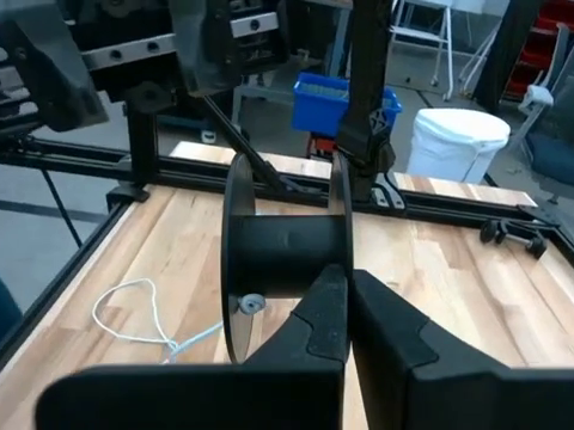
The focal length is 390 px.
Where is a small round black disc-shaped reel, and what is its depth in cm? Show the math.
Location: (499, 231)
Opposite edges: (481, 228), (547, 247)
Apparent size = sqrt((547 - 481)^2 + (247 - 228)^2) = 69 px
True size ≈ 10.7 cm
Distance = focal length * true size / apparent size = 390 * 10.7 / 69 = 60.5 cm
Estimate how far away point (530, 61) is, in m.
3.622
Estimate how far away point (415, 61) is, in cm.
491.0
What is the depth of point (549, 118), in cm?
205.1
